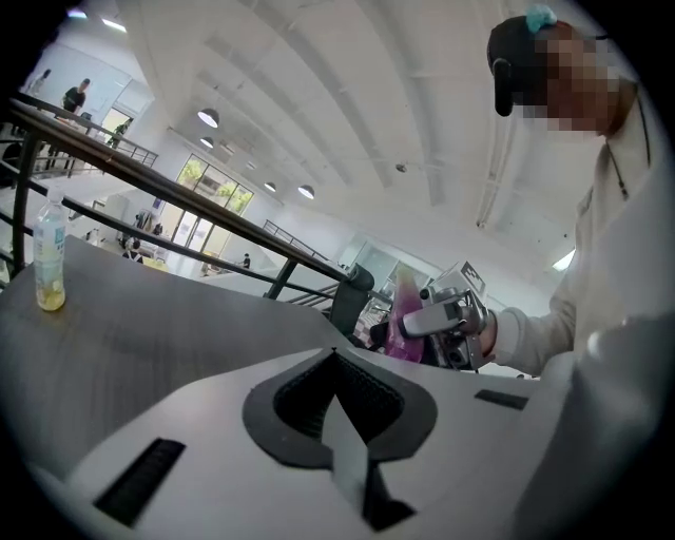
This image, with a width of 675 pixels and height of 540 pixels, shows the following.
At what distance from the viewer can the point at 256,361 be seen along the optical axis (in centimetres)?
35.7

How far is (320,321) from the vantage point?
34.02 inches

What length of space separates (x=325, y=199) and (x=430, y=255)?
164.85 inches

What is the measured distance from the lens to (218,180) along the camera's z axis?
5410 millimetres

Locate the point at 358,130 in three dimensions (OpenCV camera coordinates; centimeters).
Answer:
(49.2, -295.0, 275.4)

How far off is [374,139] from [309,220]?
11.844ft

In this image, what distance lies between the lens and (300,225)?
6.001m

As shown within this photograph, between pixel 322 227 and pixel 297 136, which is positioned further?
pixel 322 227

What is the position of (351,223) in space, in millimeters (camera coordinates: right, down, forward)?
(501, -1347, 4673)

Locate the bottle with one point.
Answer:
[47,259]

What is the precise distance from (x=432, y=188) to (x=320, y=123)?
3126 millimetres

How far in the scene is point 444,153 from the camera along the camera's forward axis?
2.107 meters

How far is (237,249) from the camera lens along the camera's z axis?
6.261 m

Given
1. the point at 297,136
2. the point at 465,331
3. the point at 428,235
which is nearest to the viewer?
the point at 465,331

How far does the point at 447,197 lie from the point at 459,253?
131.5cm

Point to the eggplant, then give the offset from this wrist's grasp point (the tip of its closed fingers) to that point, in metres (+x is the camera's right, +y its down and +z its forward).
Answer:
(403, 315), offset (0.079, 0.008, 0.078)

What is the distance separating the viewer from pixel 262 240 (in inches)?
28.55

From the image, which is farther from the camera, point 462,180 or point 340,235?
point 340,235

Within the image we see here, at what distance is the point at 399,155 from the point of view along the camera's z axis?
2876mm
